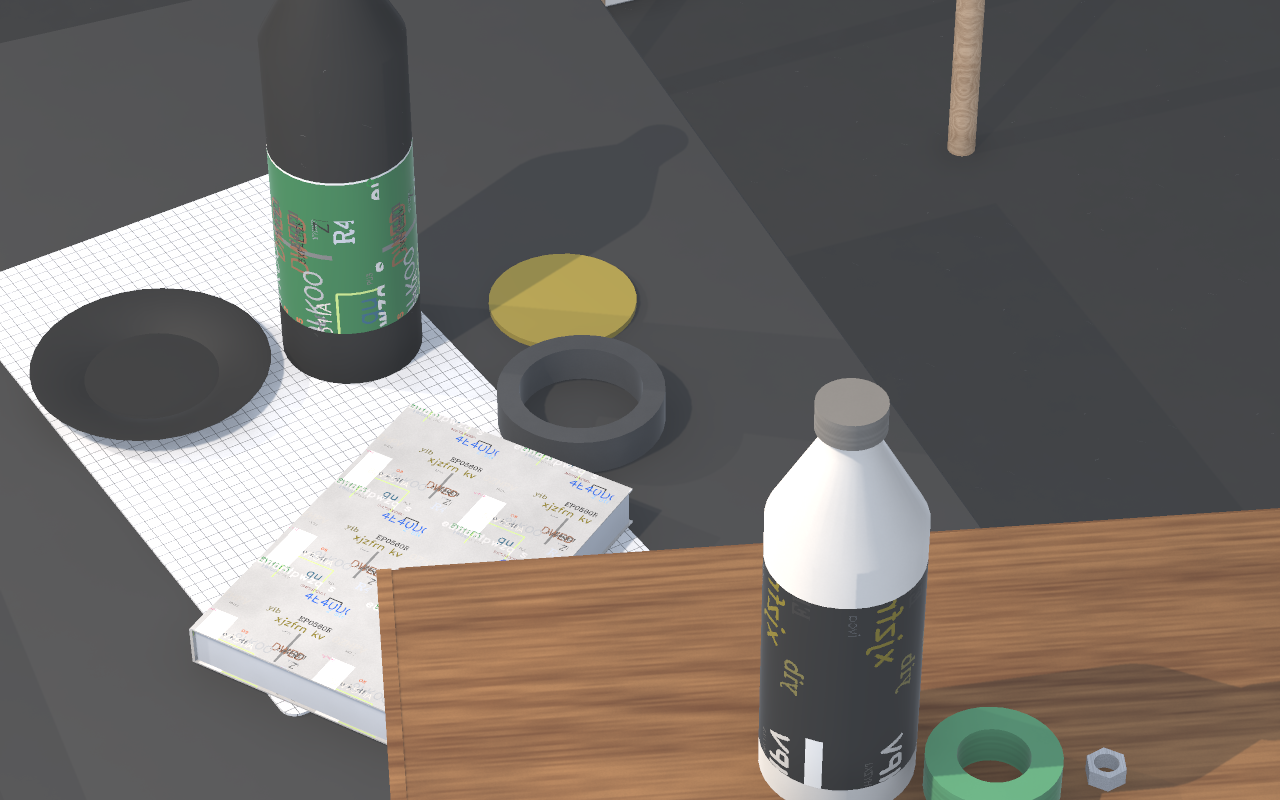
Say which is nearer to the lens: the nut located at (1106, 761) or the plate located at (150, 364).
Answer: The nut
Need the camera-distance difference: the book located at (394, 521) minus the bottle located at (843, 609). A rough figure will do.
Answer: Roughly 2 feet
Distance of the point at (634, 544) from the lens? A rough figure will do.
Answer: Roughly 7 feet
